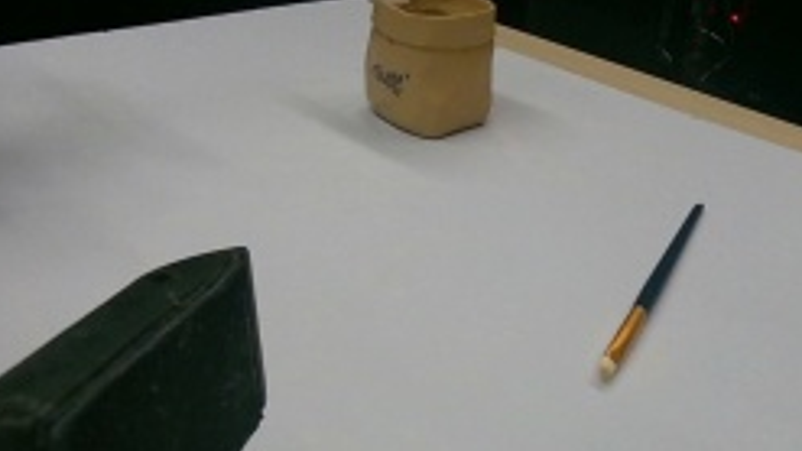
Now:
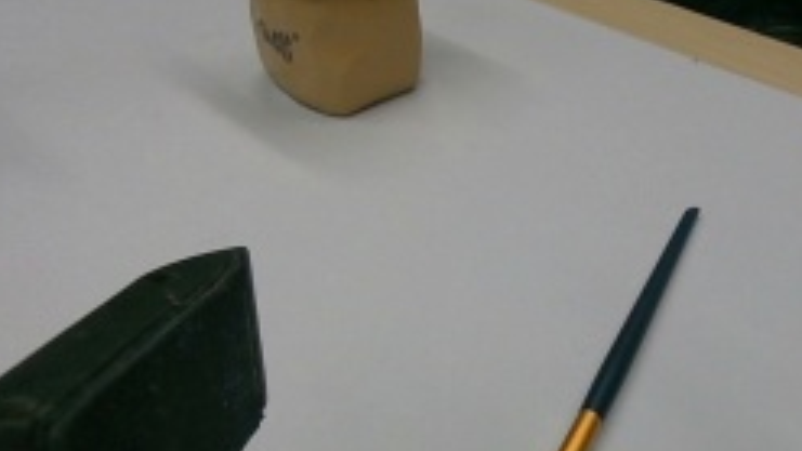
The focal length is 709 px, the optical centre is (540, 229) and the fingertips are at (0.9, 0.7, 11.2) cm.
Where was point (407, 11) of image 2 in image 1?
[487, 64]
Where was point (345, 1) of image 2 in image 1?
[446, 53]
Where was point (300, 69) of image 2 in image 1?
[405, 101]
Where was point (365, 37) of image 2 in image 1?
[457, 79]
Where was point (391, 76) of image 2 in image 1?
[471, 111]
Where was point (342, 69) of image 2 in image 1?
[439, 102]
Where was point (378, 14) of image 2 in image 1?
[468, 64]
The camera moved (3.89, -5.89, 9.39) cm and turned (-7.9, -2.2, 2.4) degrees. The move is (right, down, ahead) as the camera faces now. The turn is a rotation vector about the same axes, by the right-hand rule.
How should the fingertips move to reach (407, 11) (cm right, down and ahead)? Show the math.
Match in image 1: (487, 64)
Lens distortion: small
Corrected for the turn = (487, 64) rotated by (7.9, 2.2, -2.4) degrees = (503, -41)
Disparity in x = 503 - 407 = 96 px
Pixels from centre = 503 - 540 = -37 px
Depth = (focal length * move right - pixels from centre * move ahead) / disparity = (709 * 3.89 - (-37) * 9.39) / 96 = (2758.01 - (-347.43)) / 96 = 3105.44 / 96 = 32.3 cm
Right of the camera = (x - centre x) * depth / focal length = (407 - 540) * 32.3 / 709 = -6.1 cm
Down from the camera = (y - centre y) * depth / focal length = (11 - 229) * 32.3 / 709 = -9.9 cm
From the fingertips = (right, down, depth) - fingertips = (-6.1, -9.9, 32.3) - (0.9, 0.7, 11.2) = (-7.0, -10.6, 21.1) cm
If I closed now, would that point be between the fingertips? no
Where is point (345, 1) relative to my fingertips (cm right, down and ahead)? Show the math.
Match in image 1: (446, 53)
Lens distortion: small
Corrected for the turn = (446, 53) rotated by (7.9, 2.2, -2.4) degrees = (460, -50)
Disparity in x = 460 - 345 = 115 px
Pixels from centre = 460 - 540 = -80 px
Depth = (focal length * move right - pixels from centre * move ahead) / disparity = (709 * 3.89 - (-80) * 9.39) / 115 = (2758.01 - (-751.2)) / 115 = 3509.21 / 115 = 30.5 cm
Right of the camera = (x - centre x) * depth / focal length = (345 - 540) * 30.5 / 709 = -8.4 cm
Down from the camera = (y - centre y) * depth / focal length = (1 - 229) * 30.5 / 709 = -9.8 cm
From the fingertips = (right, down, depth) - fingertips = (-8.4, -9.8, 30.5) - (0.9, 0.7, 11.2) = (-9.3, -10.5, 19.3) cm
If I closed now, would that point be between the fingertips? no
